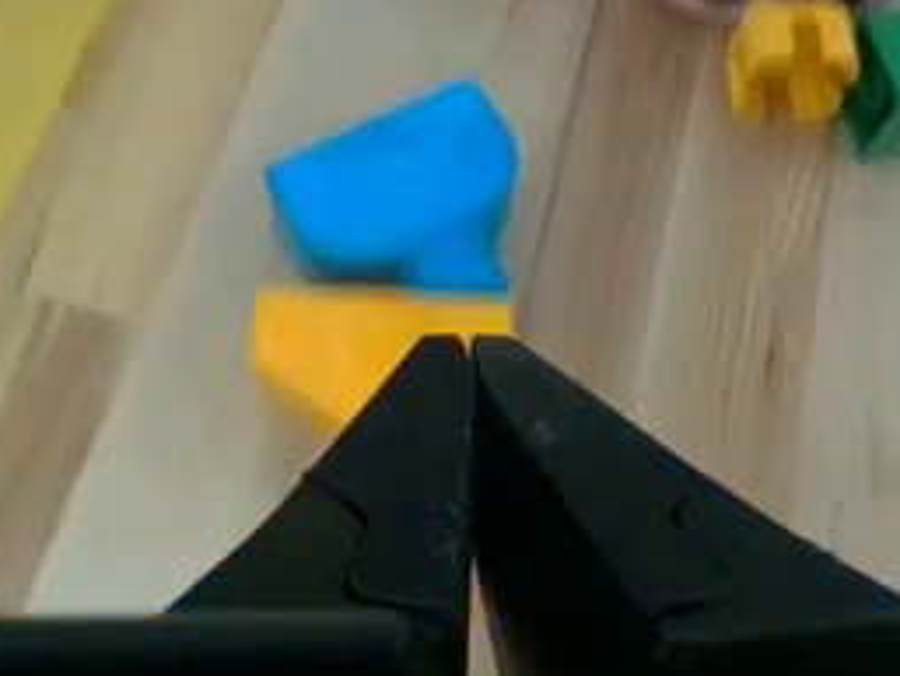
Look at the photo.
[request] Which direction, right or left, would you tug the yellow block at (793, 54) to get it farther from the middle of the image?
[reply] right
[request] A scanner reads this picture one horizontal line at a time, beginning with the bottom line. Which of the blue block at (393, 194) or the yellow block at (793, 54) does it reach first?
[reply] the blue block
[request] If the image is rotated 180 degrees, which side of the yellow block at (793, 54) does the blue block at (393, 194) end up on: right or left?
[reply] right
